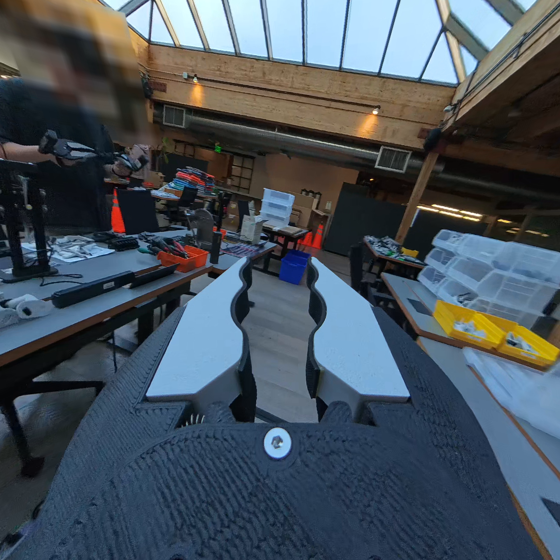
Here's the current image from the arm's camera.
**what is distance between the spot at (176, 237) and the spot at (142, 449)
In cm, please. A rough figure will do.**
190 centimeters

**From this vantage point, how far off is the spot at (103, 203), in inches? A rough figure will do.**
55 inches

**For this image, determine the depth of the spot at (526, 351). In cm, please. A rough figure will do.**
108 centimeters

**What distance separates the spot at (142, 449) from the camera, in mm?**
51 millimeters

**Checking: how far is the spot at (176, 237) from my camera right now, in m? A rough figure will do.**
1.76 meters

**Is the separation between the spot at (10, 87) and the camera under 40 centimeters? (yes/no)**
no

